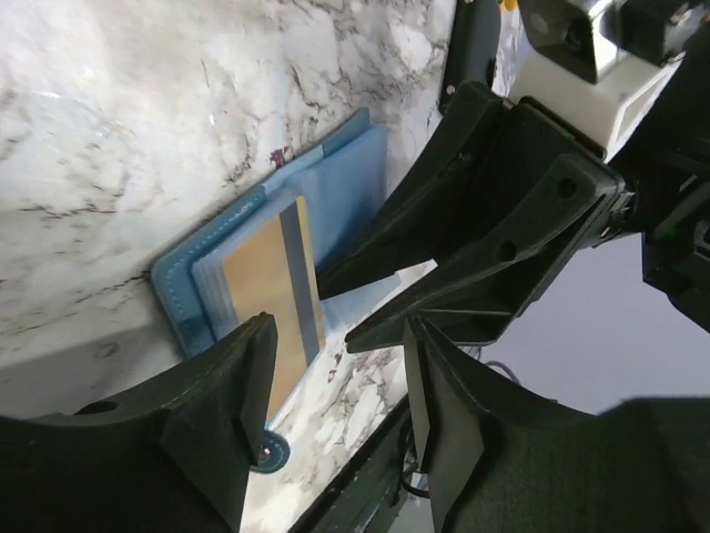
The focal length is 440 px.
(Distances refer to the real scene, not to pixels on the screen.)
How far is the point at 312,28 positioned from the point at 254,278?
11.1 centimetres

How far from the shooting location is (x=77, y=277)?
0.114 metres

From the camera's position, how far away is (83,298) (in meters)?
0.117

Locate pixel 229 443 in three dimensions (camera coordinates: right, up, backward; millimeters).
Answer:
(-29, -39, -97)

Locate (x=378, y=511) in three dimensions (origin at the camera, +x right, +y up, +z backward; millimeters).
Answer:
(19, -224, -405)

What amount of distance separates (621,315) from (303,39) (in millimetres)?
689

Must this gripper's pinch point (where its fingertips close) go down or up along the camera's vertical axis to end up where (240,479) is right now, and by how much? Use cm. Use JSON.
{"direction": "down", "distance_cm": 3.2}

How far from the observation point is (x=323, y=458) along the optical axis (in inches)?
10.95

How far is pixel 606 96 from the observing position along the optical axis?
16.7 centimetres

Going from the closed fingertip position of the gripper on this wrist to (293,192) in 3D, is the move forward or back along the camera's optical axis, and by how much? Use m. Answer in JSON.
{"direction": "forward", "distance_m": 0.030}

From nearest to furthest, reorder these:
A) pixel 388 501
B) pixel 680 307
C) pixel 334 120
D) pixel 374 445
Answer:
1. pixel 334 120
2. pixel 680 307
3. pixel 374 445
4. pixel 388 501

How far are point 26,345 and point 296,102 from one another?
132mm

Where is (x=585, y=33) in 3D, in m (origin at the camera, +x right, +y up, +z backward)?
(0.081, 0.085, -0.154)

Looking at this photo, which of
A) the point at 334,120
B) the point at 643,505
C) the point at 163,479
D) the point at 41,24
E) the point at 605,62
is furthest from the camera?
the point at 334,120

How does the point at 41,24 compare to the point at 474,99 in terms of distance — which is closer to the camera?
the point at 41,24

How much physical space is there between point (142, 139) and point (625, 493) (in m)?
0.134

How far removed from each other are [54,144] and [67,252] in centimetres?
2.7

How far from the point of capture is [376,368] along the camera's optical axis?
336 millimetres

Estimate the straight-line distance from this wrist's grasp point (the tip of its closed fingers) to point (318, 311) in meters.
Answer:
0.068

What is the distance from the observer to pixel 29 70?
0.096 m

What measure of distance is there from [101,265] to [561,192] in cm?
16.0

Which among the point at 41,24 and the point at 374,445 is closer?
the point at 41,24

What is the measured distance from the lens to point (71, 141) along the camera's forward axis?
0.106 meters

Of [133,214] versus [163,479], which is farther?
[133,214]

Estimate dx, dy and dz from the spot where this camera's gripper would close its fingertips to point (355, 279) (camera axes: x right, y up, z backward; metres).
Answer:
(0.005, 0.015, -0.077)

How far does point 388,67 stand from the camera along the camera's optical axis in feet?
0.852

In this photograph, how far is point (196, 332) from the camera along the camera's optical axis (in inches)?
5.74
